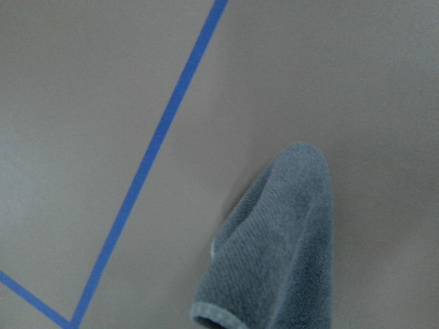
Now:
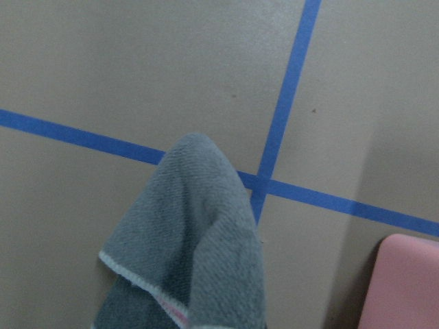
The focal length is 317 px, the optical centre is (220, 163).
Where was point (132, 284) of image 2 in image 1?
out of view
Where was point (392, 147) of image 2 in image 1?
out of view
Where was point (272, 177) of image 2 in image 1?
out of view
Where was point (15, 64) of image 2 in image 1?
out of view
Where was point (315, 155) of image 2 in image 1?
out of view
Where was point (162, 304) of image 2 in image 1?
out of view
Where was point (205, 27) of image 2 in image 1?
out of view
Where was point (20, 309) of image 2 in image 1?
out of view
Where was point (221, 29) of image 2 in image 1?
out of view
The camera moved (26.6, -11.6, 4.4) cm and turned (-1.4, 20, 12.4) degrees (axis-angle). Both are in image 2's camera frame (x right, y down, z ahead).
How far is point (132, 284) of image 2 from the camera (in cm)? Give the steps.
In image 1: out of view, so can't triangulate
Depth ~ 19.9 cm
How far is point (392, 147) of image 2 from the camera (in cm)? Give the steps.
In image 1: out of view, so can't triangulate
Depth ~ 21.8 cm
